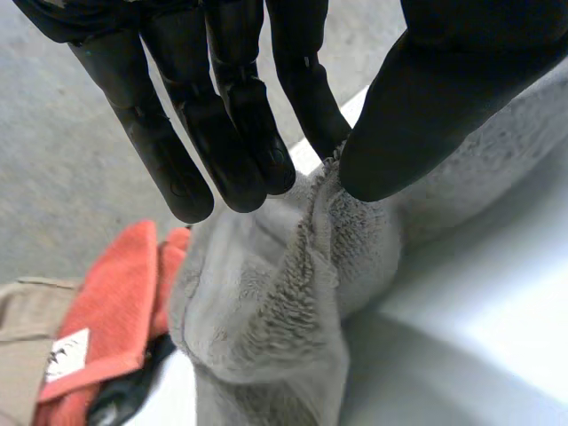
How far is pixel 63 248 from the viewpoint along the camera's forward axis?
589 mm

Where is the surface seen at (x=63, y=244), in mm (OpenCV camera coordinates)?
(-377, 49, 588)

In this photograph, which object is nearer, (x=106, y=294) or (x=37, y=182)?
(x=106, y=294)

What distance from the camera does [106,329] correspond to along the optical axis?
29.1 cm

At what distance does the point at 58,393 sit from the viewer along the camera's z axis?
0.260m

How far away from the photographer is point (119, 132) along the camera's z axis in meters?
0.608

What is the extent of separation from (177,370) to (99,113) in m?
0.489

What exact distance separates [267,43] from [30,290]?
1.965 feet

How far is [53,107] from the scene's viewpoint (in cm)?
56.4

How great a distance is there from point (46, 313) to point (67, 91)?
16.35 inches

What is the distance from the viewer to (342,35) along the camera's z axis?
2.549ft

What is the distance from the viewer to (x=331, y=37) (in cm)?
76.5

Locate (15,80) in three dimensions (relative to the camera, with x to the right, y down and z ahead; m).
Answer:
(-0.421, -0.212, 0.540)

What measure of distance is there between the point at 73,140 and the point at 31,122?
6.2 cm

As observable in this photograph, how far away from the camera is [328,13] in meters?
0.758

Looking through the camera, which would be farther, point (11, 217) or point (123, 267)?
point (11, 217)

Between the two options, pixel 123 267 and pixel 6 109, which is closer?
pixel 123 267
